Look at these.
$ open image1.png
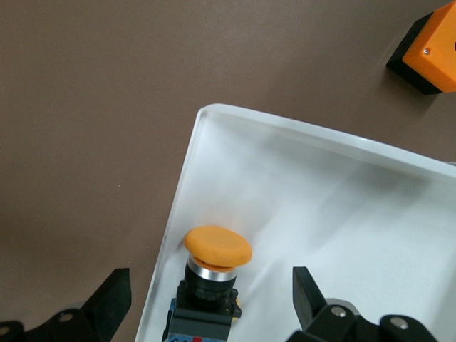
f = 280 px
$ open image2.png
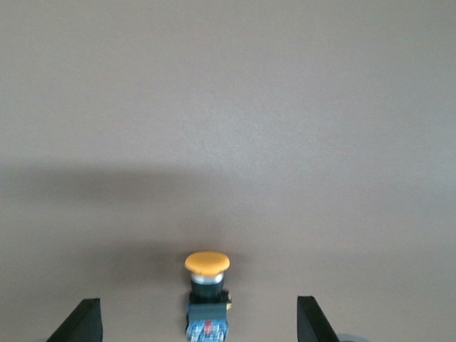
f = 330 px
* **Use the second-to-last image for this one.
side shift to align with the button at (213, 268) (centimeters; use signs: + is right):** +0.2
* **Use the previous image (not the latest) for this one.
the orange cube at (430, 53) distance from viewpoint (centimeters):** 31.4
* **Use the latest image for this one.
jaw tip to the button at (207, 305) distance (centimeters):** 13.9
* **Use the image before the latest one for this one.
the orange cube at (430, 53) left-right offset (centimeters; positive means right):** +24.4
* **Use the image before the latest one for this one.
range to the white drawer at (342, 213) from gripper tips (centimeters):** 8.9
